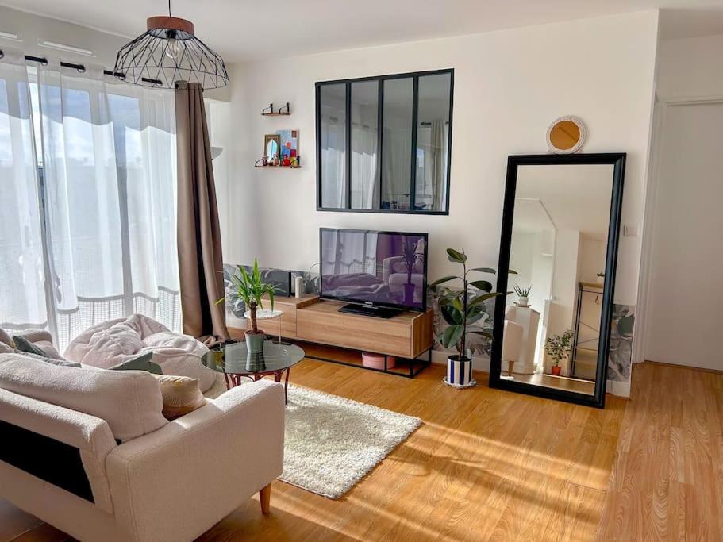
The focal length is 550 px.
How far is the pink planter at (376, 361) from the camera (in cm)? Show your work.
Endpoints: (361, 359), (395, 364)
True size ≈ 27.2 cm
Size in the image = sqrt((395 - 361)^2 + (364 - 359)^2) = 34 px
Depth = focal length * true size / size in the image = 550 * 27.2 / 34 = 440.0 cm
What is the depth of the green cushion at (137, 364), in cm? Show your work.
Endpoints: (113, 367), (162, 372)
True size ≈ 21.3 cm
Size in the image = sqrt((162 - 113)^2 + (372 - 367)^2) = 49 px
Depth = focal length * true size / size in the image = 550 * 21.3 / 49 = 239.1 cm
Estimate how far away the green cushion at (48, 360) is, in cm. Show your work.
Endpoints: (15, 352), (81, 367)
True size ≈ 28.7 cm
Size in the image = sqrt((81 - 15)^2 + (367 - 352)^2) = 68 px
Depth = focal length * true size / size in the image = 550 * 28.7 / 68 = 232.1 cm
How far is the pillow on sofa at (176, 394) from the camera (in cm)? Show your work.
Endpoints: (161, 374), (172, 420)
True size ≈ 18.2 cm
Size in the image = sqrt((172 - 161)^2 + (420 - 374)^2) = 47 px
Depth = focal length * true size / size in the image = 550 * 18.2 / 47 = 213.0 cm
